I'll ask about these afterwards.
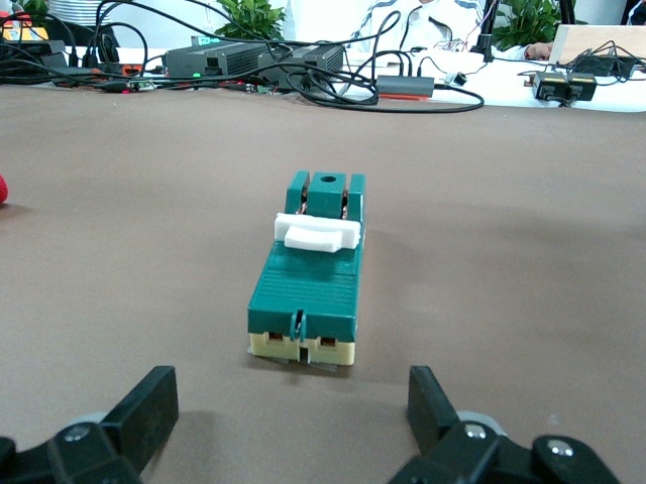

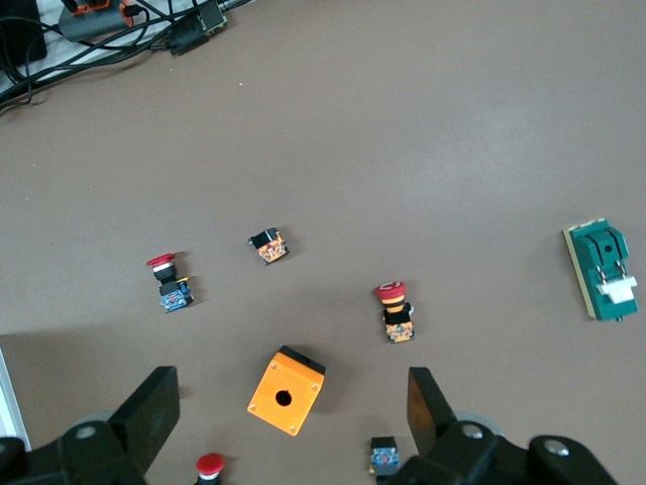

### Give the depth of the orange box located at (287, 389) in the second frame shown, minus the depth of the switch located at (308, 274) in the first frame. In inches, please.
12.5 inches

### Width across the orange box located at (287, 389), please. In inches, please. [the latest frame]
2.8 inches

